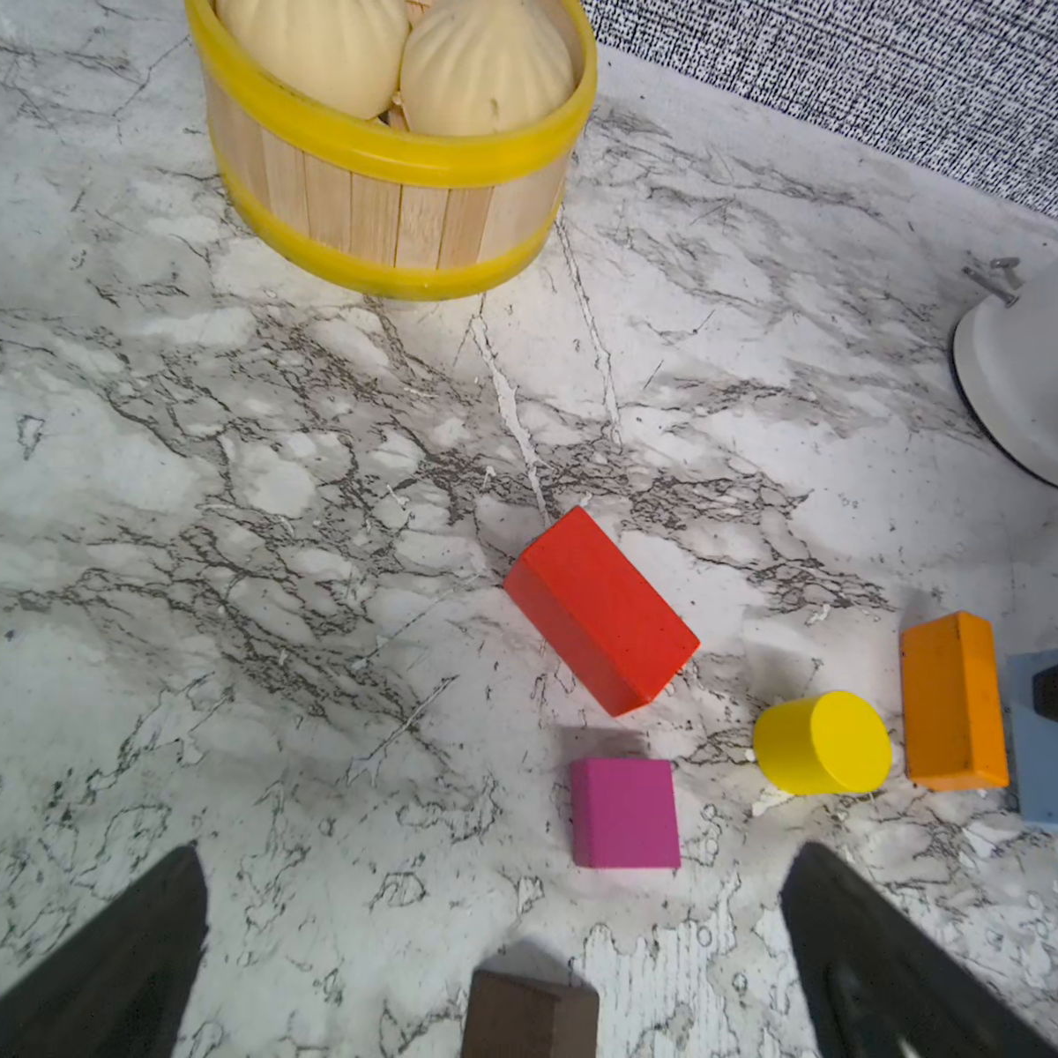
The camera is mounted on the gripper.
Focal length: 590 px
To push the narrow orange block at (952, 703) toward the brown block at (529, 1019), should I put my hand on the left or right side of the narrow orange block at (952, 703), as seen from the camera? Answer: right
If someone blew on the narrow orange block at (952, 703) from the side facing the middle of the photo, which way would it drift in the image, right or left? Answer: right
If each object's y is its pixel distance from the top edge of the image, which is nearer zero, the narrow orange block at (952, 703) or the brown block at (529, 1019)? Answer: the narrow orange block
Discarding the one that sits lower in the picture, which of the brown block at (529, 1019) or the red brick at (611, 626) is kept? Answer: the red brick
